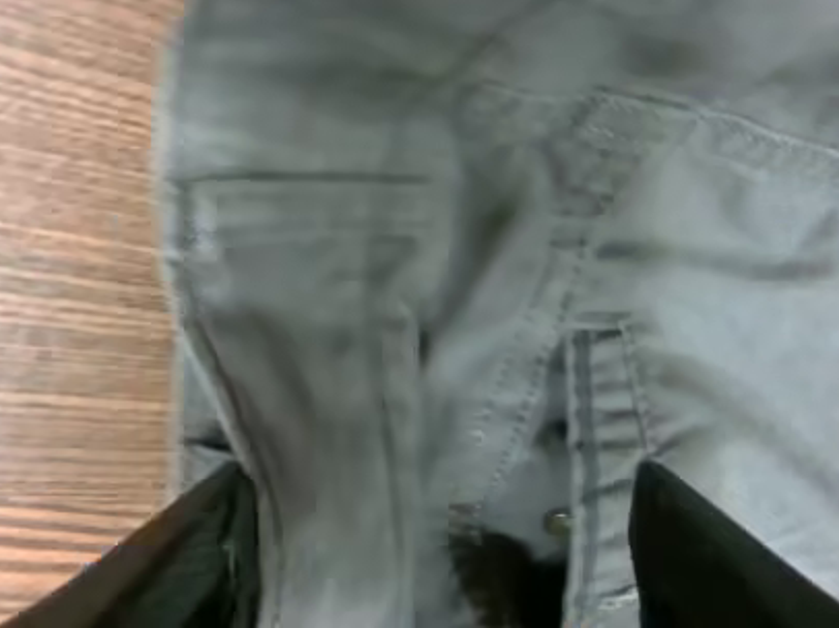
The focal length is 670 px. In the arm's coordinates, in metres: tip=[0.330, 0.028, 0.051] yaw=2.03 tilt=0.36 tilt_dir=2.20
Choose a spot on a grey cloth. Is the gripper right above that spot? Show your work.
Grey cloth: pixel (635, 155)
Where the gripper would land: (341, 294)
Gap right in the image: about 0.077 m
Gap up in the image: about 0.027 m
Image right, in the arm's axes = (cos(yaw), sin(yaw)) = (cos(2.03), sin(2.03)) = (-0.443, 0.896)
Image up, in the arm's axes = (-sin(yaw), cos(yaw)) = (-0.896, -0.443)
Move = gap right * image right + gap up * image up = 0.077 * (-0.443, 0.896) + 0.027 * (-0.896, -0.443) = (-0.058, 0.057) m
Target = tip + move = (0.330, 0.028) + (-0.058, 0.057) = (0.272, 0.085) m
Distance to move = sqrt((-0.058)^2 + 0.057^2) = 0.081 m
Lined up (within 0.02 m)? 0.081 >= 0.02, so no
